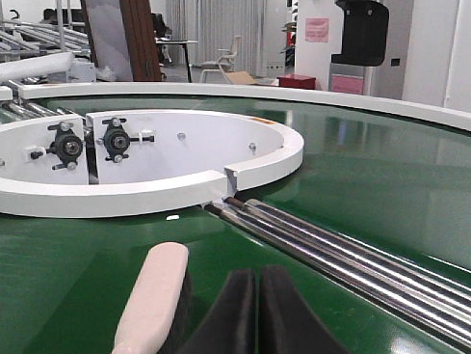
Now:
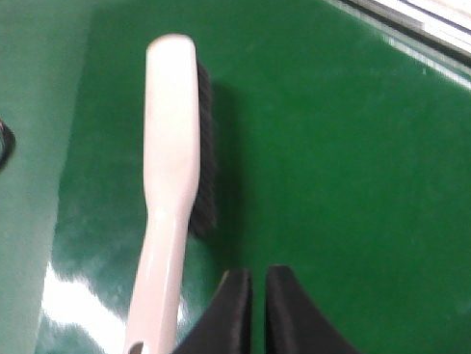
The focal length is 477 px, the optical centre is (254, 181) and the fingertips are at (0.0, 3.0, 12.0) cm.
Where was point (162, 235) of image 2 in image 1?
out of view
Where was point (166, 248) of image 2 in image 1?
out of view
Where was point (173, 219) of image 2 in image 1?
[138, 348]
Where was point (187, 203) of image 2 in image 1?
[154, 342]
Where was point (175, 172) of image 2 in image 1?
[150, 320]
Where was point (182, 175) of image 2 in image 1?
[155, 322]
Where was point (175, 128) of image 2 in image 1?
[158, 293]
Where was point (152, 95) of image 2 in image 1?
[145, 272]
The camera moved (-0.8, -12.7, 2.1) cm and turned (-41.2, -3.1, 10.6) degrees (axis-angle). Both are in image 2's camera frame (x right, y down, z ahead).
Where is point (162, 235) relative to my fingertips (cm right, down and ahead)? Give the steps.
Match in image 1: out of view, so can't triangulate
Depth by eye: about 26.3 cm
Right of the camera = (x - centre x) * depth / focal length = (162 - 254) * 26.3 / 477 = -5.1 cm
Down from the camera = (y - centre y) * depth / focal length = (235 - 181) * 26.3 / 477 = 3.0 cm
Offset = (right, down, depth) - fingertips = (-5.1, 3.0, 26.3) - (0.0, 3.0, 12.0) = (-5.1, 0.0, 14.3) cm
Between the fingers? no
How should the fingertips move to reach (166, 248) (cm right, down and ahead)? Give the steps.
Match in image 1: out of view, so can't triangulate
Depth by eye: about 25.7 cm
Right of the camera = (x - centre x) * depth / focal length = (166 - 254) * 25.7 / 477 = -4.7 cm
Down from the camera = (y - centre y) * depth / focal length = (248 - 181) * 25.7 / 477 = 3.6 cm
Offset = (right, down, depth) - fingertips = (-4.7, 3.6, 25.7) - (0.0, 3.0, 12.0) = (-4.7, 0.6, 13.7) cm
Between the fingers? no
